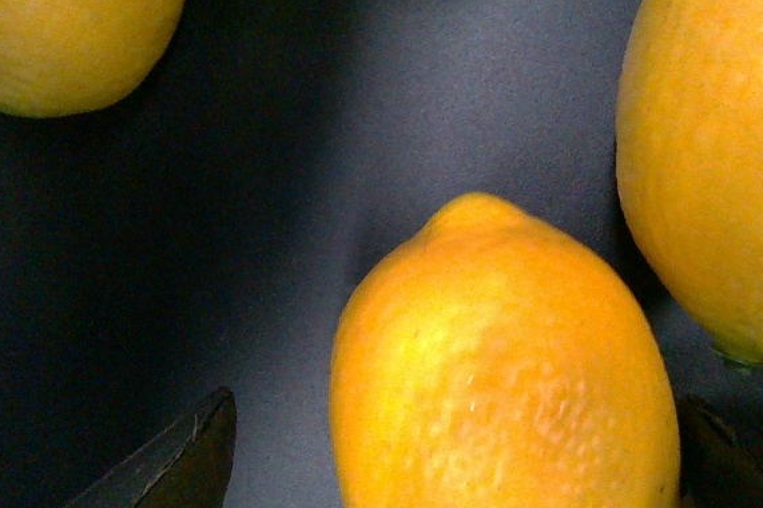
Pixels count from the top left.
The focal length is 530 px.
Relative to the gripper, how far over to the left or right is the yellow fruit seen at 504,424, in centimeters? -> right 0.5 cm
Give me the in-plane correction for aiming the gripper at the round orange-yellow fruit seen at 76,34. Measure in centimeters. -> left 7.5 cm / up 6.2 cm
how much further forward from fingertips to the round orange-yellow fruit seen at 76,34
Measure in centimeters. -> 4.1 cm
